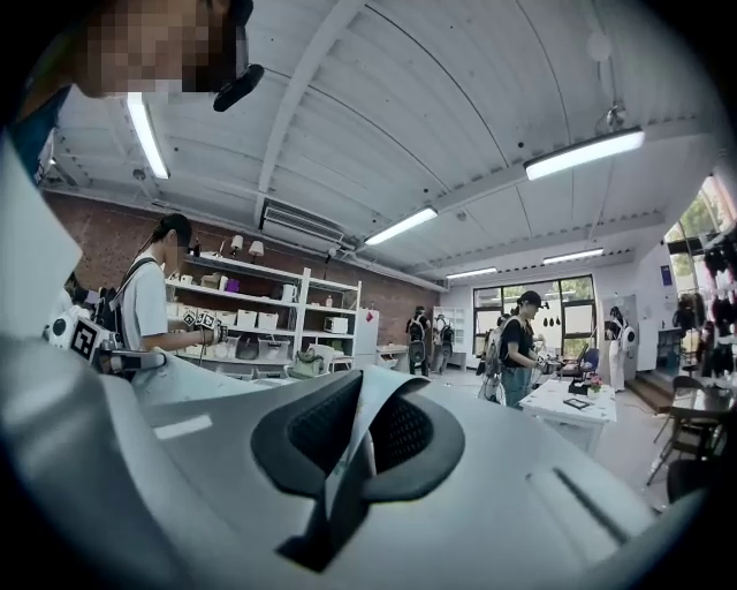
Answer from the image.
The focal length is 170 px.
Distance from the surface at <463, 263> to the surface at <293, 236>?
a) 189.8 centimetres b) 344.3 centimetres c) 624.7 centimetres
b)
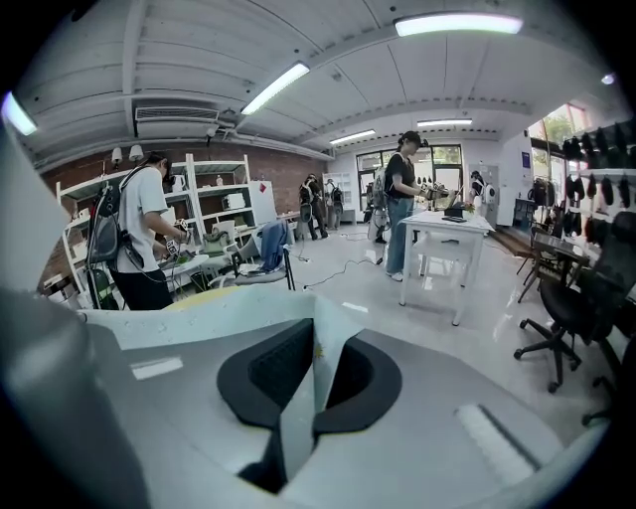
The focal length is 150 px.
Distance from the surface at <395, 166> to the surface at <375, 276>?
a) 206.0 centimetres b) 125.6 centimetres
b)
